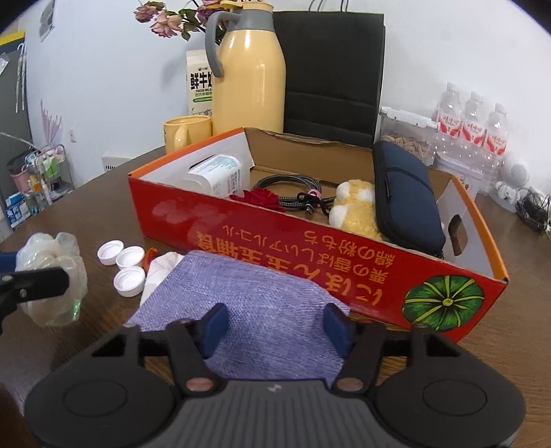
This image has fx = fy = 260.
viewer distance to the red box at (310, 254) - 0.17 meters.
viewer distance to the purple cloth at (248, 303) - 0.15 meters.
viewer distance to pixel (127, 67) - 0.69 meters.
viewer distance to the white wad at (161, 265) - 0.20 meters.
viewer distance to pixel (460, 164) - 0.39 meters.
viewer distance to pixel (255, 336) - 0.14 meters.
